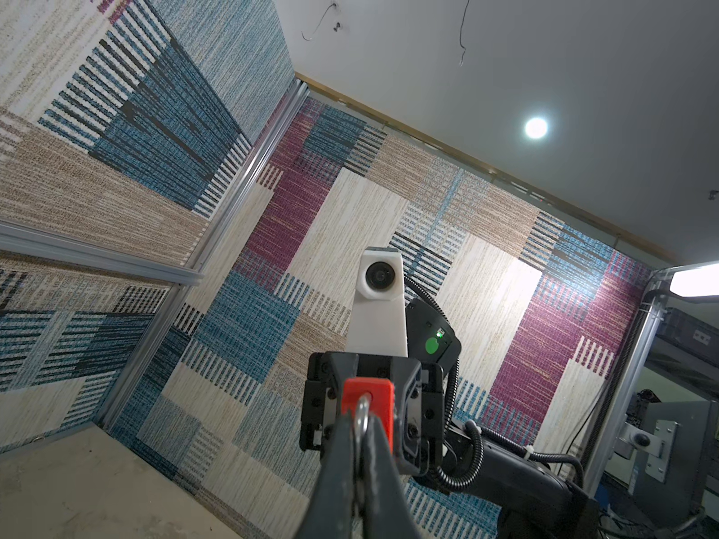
The distance from the camera to the silver shackle at <363, 414> is 0.093 m.
The distance from the point at <530, 214> to the silver shackle at <363, 414> is 0.810 m.
Checking the point at <584, 519> against the point at <530, 214>, the one with less depth is the point at <584, 519>.
By my estimate, the point at <243, 171> is 0.796 m from the camera.
The vector from the point at <259, 213> to the point at <584, 519> has a length of 0.809 m.
Measured from the camera, the farther of the point at <450, 377> and the point at <221, 185> is the point at <221, 185>.
The distance separating the point at <221, 185> and the point at <243, 171> is roughly 0.072 m.
Looking through the camera, the point at <259, 213> is about 0.808 m away.
